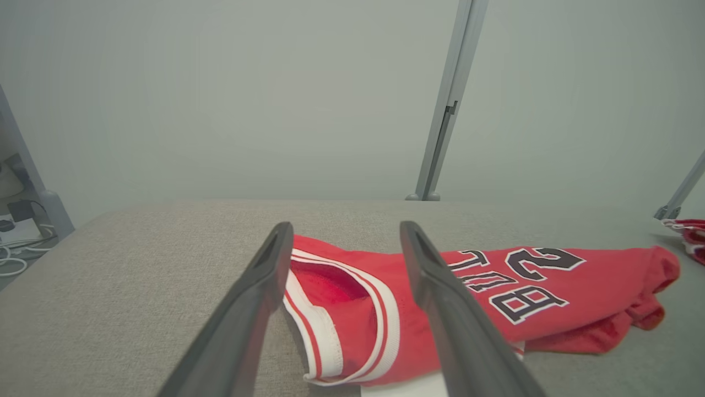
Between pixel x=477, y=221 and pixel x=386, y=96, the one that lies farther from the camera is pixel x=386, y=96.
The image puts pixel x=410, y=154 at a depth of 740 mm.
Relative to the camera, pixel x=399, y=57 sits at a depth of 615 mm.
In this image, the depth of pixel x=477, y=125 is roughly 732 mm.
